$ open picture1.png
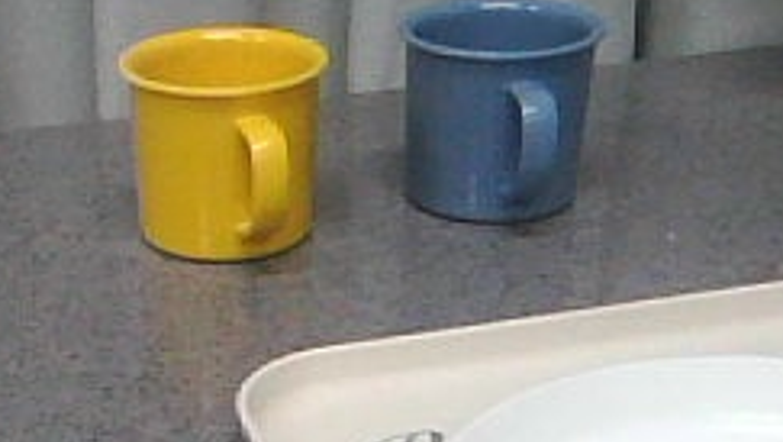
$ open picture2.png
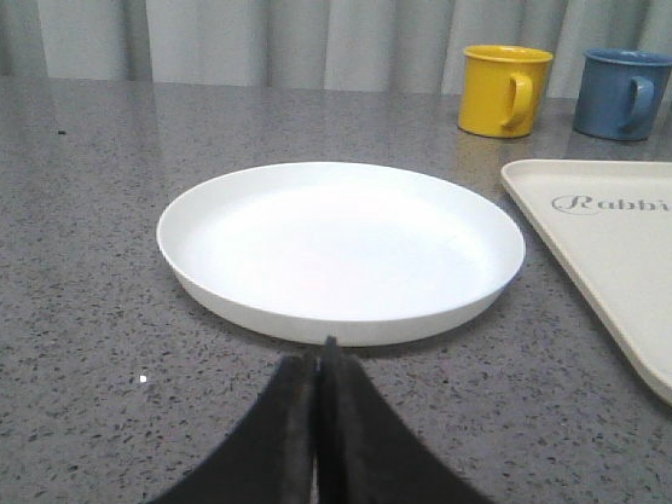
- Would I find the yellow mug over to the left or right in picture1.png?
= left
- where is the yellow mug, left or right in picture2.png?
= right
